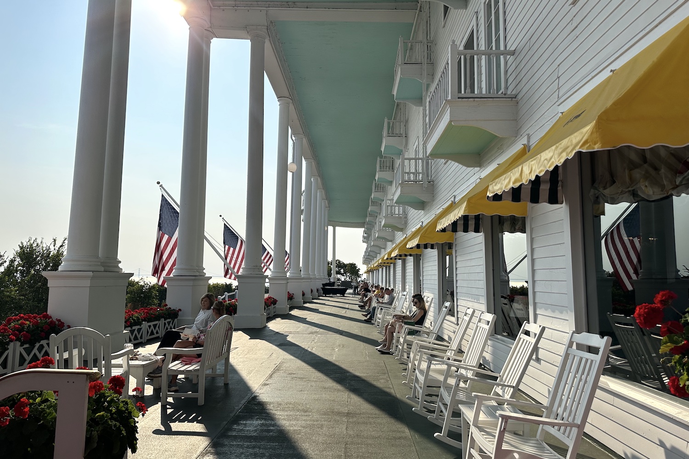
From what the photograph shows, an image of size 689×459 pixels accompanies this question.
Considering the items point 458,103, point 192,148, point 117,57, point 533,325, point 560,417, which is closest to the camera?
point 560,417

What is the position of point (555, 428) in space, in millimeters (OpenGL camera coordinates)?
(1497, -1416, -3223)

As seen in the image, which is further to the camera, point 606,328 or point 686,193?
point 606,328

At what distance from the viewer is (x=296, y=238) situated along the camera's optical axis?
904 inches

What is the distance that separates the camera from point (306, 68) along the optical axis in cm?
1719

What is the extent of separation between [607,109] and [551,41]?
3.05 m

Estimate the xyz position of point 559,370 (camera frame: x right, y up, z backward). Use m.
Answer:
(1.55, -1.02, -3.28)

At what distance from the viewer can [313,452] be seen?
147 inches

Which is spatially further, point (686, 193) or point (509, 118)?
point (509, 118)

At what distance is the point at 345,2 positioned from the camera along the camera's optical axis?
42.7ft

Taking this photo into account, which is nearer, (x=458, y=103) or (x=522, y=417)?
(x=522, y=417)

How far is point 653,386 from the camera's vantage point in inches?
134

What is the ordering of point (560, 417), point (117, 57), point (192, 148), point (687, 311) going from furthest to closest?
1. point (192, 148)
2. point (117, 57)
3. point (560, 417)
4. point (687, 311)

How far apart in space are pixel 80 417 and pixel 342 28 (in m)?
14.4

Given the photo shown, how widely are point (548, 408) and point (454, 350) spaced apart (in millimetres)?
2413

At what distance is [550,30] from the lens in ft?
17.3

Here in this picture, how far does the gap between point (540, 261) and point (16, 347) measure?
6.57 meters

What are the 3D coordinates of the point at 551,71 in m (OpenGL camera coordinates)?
(2.38, 1.81, -5.21)

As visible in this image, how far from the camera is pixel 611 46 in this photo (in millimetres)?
3984

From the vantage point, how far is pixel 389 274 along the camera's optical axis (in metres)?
27.9

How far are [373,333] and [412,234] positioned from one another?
3.00 metres

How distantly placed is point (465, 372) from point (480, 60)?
5.18 meters

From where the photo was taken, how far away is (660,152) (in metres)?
3.41
